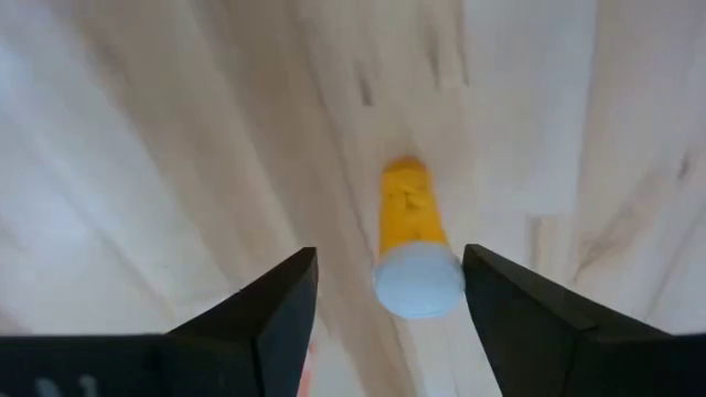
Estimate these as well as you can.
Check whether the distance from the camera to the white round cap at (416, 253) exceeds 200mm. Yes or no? no
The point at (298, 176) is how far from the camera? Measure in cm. About 15.2cm from the camera.
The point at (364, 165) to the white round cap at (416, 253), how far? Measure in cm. Best guess: 6.0cm.
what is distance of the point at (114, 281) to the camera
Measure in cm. The depth is 18.8cm.
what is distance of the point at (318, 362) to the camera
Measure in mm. Looks like 239mm.
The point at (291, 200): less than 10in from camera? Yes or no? yes
